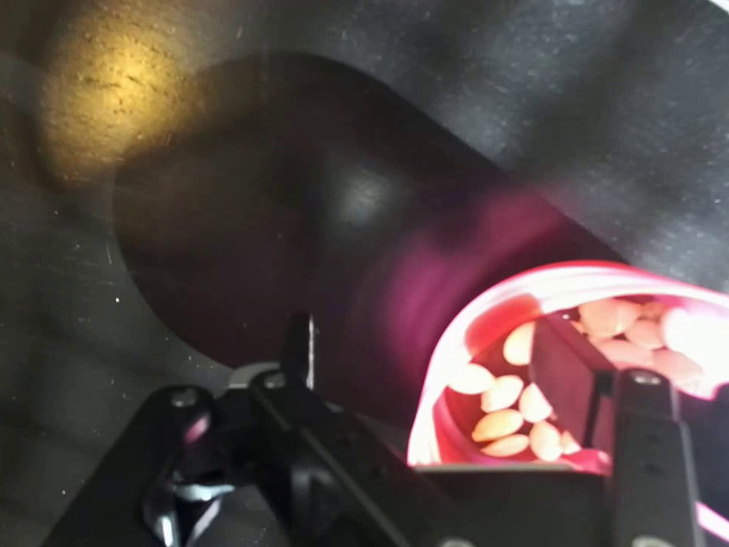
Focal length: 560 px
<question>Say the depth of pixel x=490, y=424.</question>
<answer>approx. 8.3 inches</answer>
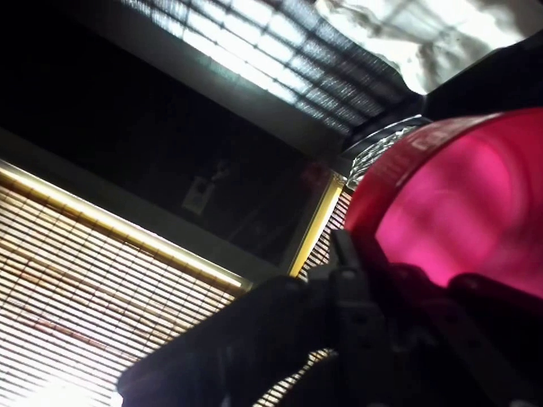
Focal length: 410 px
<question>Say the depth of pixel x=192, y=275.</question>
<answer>approx. 51.9 inches</answer>
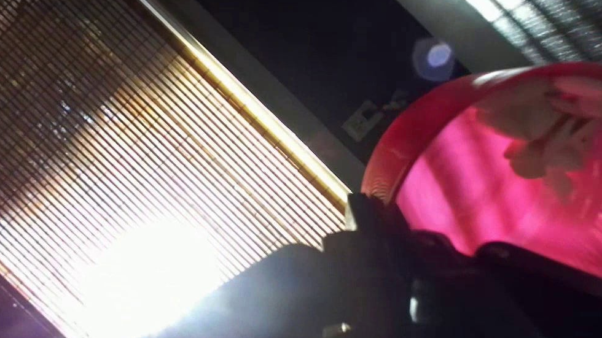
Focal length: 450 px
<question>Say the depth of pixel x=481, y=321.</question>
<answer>approx. 3.5 inches</answer>
